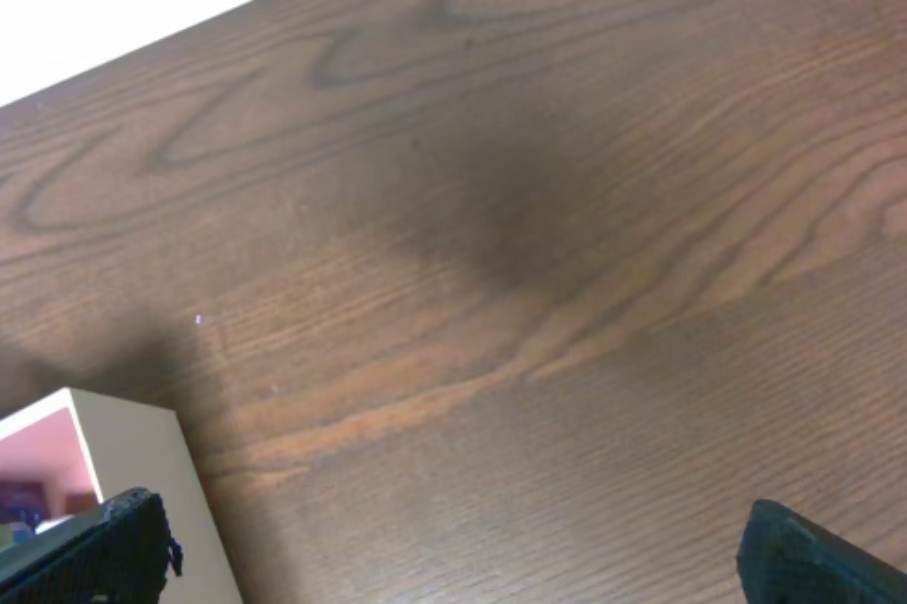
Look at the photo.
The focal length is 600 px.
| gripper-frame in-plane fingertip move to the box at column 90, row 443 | Left: 16.9 centimeters, down: 9.4 centimeters. |
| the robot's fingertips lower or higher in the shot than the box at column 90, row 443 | Lower. |
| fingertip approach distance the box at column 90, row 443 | 15.8 centimeters. |
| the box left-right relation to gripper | Left. |
